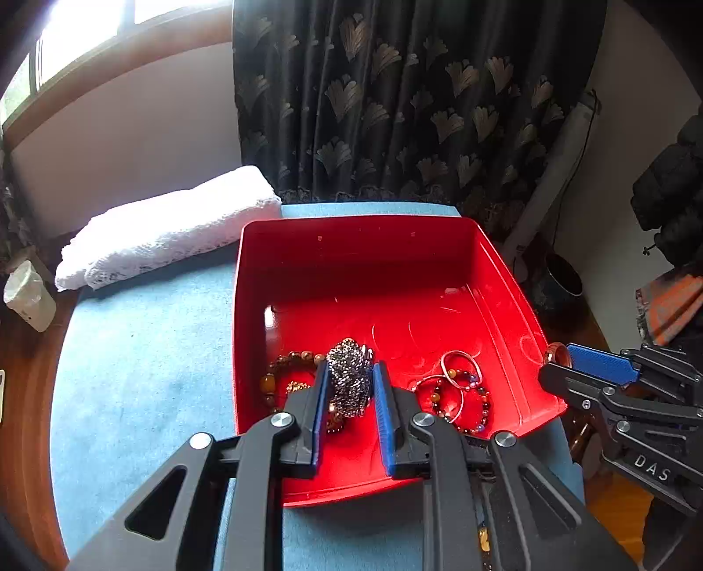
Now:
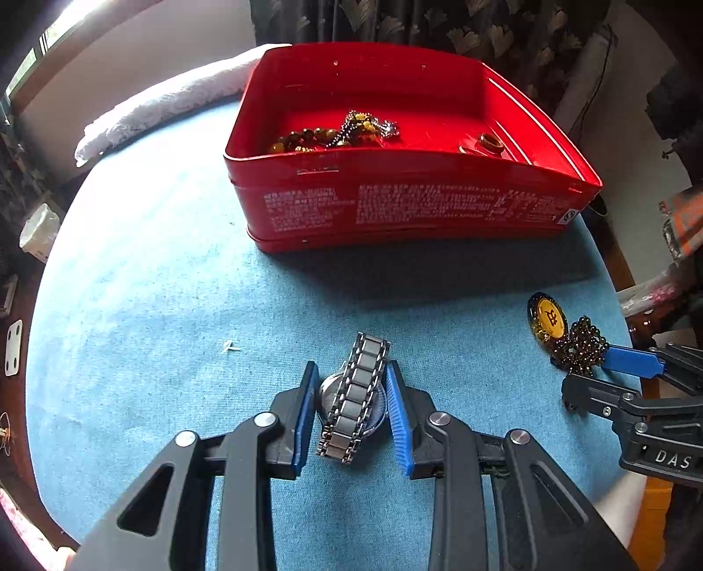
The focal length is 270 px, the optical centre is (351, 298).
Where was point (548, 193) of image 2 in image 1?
hidden
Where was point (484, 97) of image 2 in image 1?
[472, 259]
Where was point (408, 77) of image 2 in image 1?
[396, 244]
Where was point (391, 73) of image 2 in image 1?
[378, 242]
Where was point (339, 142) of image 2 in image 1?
hidden
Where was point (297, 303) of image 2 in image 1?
[309, 531]
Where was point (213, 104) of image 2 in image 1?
[192, 263]
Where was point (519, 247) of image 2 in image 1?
hidden
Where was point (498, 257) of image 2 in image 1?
hidden
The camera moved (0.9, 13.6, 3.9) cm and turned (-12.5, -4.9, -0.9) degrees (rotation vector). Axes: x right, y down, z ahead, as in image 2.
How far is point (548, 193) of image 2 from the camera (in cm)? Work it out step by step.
Same point in image 1: hidden, so can't triangulate
Estimated depth ≈ 12.5 cm
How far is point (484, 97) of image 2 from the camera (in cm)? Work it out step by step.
Same point in image 1: (472, 259)
Lens distortion: too large to triangulate
Estimated depth ≈ 22.4 cm
